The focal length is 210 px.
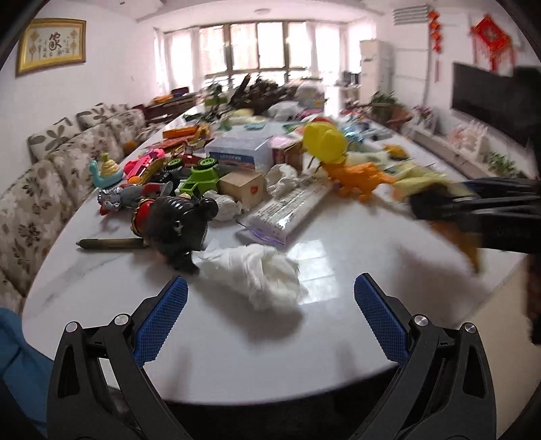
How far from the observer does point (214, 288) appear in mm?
150

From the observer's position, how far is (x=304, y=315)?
12.9 centimetres

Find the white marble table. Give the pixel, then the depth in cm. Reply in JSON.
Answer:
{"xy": [236, 355], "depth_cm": 10.9}

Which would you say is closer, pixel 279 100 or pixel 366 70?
pixel 279 100

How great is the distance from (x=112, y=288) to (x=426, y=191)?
0.270 m

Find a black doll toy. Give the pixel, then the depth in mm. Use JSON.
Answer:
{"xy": [176, 223], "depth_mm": 149}

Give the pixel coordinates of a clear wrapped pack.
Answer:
(290, 210)

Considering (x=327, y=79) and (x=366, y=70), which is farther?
(x=327, y=79)

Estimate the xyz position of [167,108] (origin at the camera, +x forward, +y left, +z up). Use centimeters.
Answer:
(254.6, 156.8, 168.5)

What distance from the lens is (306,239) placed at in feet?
0.613

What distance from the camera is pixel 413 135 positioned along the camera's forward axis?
2.421 meters

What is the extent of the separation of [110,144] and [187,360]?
2096 mm

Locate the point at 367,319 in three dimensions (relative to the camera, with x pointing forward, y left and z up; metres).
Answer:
(0.089, -0.048, -0.050)

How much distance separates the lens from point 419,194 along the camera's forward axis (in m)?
0.117

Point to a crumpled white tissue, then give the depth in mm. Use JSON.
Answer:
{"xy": [256, 274], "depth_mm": 123}

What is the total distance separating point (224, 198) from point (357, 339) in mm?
172

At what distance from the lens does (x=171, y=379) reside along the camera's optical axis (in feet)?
0.301

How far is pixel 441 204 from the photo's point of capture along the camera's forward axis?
0.330 ft

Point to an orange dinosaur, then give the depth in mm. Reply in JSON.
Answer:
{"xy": [358, 176], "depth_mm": 227}

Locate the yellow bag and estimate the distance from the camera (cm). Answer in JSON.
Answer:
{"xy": [422, 179], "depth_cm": 11.5}

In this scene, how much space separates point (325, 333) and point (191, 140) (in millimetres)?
466

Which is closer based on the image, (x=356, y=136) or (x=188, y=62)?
(x=356, y=136)

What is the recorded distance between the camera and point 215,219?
217 millimetres
